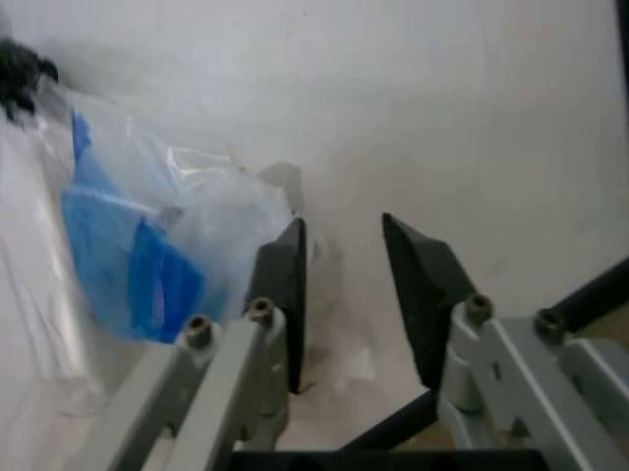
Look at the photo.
Query: How far does the surface at (53, 339) sit from the surface at (332, 124)?
A. 410 mm
B. 248 mm
Result: A
Query: How far does the surface at (91, 341) sit from the surface at (524, 267)?
A. 519 mm
B. 743 mm
C. 363 mm
Result: A
Query: How far does the surface at (226, 86) sit from the surface at (424, 398)?
A. 260 mm
B. 439 mm
C. 154 mm
Result: B
Query: Could you estimate how much farther the surface at (424, 398) is from the camera than the surface at (524, 267)?
A. 38 mm
B. 77 mm
Result: B
Query: Depth reading at the surface at (53, 339)?
A. 195 mm
B. 596 mm
C. 411 mm
D. 283 mm
Result: C
Query: From this vantage point, how far off is the surface at (91, 341)?
A. 152 mm
B. 687 mm
C. 1459 mm
D. 323 mm
Result: D
